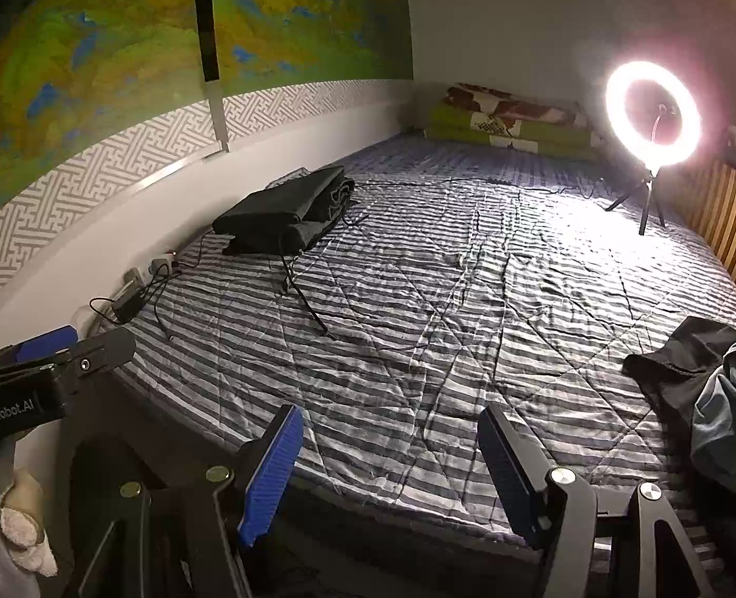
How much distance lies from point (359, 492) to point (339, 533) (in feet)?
0.14

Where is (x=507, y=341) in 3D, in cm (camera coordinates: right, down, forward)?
(16.7, 4.9, 35.7)

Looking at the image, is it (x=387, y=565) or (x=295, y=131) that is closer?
(x=387, y=565)

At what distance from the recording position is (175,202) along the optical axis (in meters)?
0.70

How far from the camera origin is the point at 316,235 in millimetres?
615

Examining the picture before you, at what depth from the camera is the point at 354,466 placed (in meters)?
0.26

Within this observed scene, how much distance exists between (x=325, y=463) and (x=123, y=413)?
12.88 inches

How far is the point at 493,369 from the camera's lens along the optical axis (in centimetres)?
32.8

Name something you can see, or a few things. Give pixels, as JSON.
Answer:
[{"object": "black garment", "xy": [675, 356]}]

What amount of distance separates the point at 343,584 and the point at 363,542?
4.2 centimetres

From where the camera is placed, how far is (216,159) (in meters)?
0.77

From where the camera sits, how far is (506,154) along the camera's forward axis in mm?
1145

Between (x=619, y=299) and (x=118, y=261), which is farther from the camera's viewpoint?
(x=118, y=261)

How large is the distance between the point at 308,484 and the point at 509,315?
0.32 metres

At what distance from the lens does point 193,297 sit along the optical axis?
53.9 cm

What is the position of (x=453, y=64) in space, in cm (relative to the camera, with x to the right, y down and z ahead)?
(44.4, -132.4, 139.5)

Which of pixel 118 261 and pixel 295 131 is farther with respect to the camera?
pixel 295 131

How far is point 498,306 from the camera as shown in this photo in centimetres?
41.2
